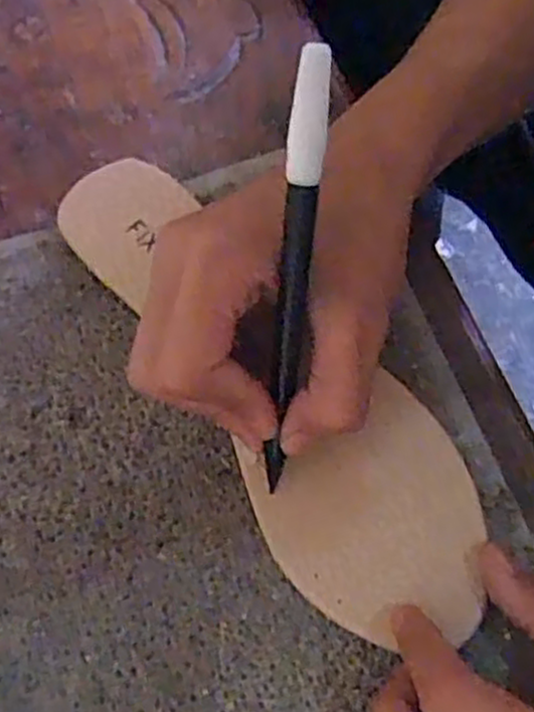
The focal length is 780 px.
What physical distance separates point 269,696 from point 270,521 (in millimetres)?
60

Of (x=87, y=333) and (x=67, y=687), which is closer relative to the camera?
(x=67, y=687)

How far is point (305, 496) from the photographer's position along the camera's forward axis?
11.25 inches

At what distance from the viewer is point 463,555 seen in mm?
274

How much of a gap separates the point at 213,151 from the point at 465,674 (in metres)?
0.256

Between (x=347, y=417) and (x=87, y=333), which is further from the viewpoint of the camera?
(x=87, y=333)

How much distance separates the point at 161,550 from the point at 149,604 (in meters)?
0.019

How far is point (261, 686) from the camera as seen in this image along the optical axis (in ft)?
0.864

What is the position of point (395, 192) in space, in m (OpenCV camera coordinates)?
(0.046, -0.058, 0.279)

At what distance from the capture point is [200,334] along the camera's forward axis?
9.44 inches

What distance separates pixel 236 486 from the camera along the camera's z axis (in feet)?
0.960

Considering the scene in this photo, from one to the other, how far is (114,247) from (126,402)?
67mm

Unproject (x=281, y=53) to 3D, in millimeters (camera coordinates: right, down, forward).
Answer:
(7, -149, 391)

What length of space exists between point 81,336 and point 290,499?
0.107 meters

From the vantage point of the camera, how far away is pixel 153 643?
0.271 m

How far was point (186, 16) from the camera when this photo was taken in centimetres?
40.4

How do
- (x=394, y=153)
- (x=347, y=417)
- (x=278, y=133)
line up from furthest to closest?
1. (x=278, y=133)
2. (x=394, y=153)
3. (x=347, y=417)

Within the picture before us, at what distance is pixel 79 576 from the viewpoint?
0.280m

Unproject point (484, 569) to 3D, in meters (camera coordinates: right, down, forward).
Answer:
(0.076, 0.075, 0.267)

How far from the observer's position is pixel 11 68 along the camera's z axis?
0.395 metres

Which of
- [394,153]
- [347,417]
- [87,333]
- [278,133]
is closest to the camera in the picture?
[347,417]

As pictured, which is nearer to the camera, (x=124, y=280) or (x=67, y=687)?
(x=67, y=687)

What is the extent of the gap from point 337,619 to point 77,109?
265 millimetres
